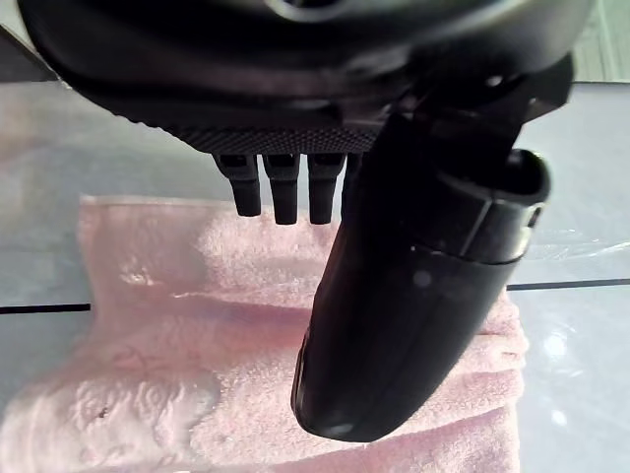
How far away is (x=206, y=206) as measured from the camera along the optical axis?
21.7 centimetres

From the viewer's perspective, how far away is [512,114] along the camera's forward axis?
46 mm

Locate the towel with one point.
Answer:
[197, 395]

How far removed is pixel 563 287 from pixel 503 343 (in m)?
0.148

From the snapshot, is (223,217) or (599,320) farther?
(599,320)

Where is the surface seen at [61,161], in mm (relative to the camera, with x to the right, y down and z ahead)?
(-241, -79, 268)

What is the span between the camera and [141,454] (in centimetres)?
15.6

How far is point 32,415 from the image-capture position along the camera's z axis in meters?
0.141

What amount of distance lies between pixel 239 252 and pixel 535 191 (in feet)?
0.672

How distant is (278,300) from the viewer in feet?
0.746

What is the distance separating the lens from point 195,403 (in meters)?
0.156

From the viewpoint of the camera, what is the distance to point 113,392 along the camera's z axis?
5.94 inches

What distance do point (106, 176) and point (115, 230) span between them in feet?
0.277

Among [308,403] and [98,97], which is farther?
[308,403]

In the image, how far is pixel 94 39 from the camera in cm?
4.2

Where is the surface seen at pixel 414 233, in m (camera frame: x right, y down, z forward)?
(0.013, -0.002, 0.045)

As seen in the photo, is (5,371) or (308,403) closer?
(308,403)

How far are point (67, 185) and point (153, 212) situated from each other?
12.0 cm
